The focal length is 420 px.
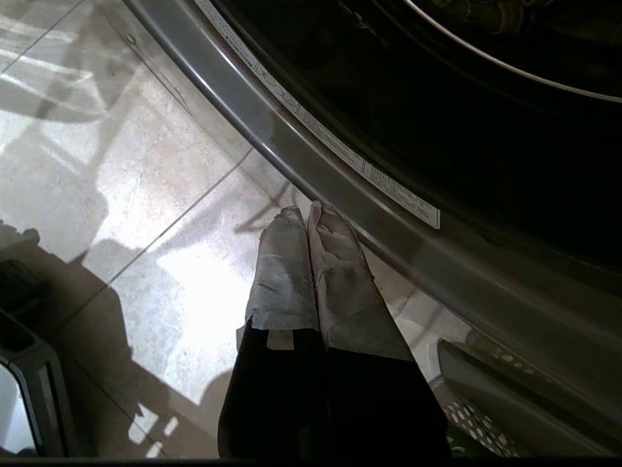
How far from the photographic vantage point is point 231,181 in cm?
64.4

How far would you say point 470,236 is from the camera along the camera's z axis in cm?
28.6

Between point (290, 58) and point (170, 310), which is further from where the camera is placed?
point (170, 310)

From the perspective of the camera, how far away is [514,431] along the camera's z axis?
1.738ft

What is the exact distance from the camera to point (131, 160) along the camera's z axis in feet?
2.043

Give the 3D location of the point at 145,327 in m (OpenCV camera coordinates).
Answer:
(-0.256, 0.144, 0.626)

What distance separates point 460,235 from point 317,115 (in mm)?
127

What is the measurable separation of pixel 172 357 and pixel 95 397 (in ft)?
0.436

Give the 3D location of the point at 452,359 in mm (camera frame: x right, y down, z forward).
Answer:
(205, 183, 637)

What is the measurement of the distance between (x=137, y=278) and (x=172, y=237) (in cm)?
8.3

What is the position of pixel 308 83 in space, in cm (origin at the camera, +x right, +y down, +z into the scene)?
(-0.2, -10.0, 28.2)

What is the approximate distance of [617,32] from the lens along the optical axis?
348 millimetres

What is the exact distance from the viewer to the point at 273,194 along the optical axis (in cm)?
65.1

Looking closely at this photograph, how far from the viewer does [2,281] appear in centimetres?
52.1

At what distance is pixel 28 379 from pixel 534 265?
0.434 metres

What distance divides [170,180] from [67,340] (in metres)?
0.291

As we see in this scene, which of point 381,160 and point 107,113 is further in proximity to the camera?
point 107,113

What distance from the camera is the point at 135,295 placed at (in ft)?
2.047

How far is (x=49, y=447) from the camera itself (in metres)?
0.392

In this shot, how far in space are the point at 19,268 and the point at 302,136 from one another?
1.537 feet
